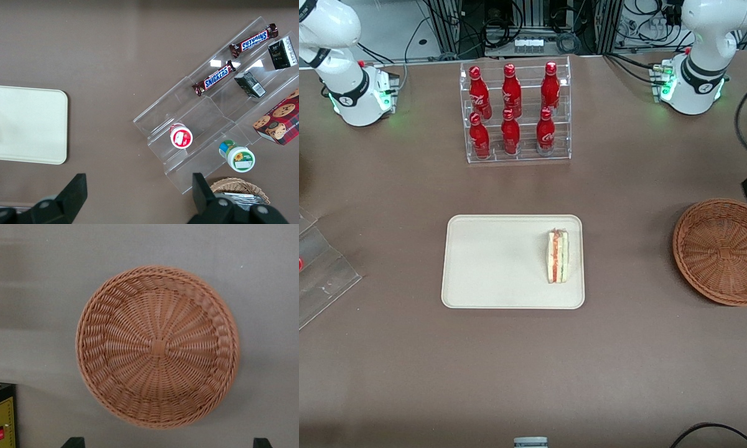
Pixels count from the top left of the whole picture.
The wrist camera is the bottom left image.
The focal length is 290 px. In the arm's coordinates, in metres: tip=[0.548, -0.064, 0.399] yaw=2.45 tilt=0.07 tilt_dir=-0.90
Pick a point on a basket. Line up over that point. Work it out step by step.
Basket: at (158, 347)
Where the gripper would land: (198, 347)
Offset right in the image: about -0.078 m
Offset up in the image: about 0.000 m
Image right, in the arm's axes = (cos(yaw), sin(yaw)) = (cos(2.45), sin(2.45)) = (-0.770, 0.638)
Image up, in the arm's axes = (-sin(yaw), cos(yaw)) = (-0.638, -0.770)
Move = offset right * image right + offset up * image up = -0.078 * (-0.770, 0.638) + 0.000 * (-0.638, -0.770) = (0.060, -0.050) m
New position = tip + move = (0.548, -0.064) + (0.060, -0.050) = (0.608, -0.114) m
Distance to move = sqrt(0.060^2 + (-0.050)^2) = 0.078 m
Lined up to begin with (within 0.02 m)? 0.078 >= 0.02, so no
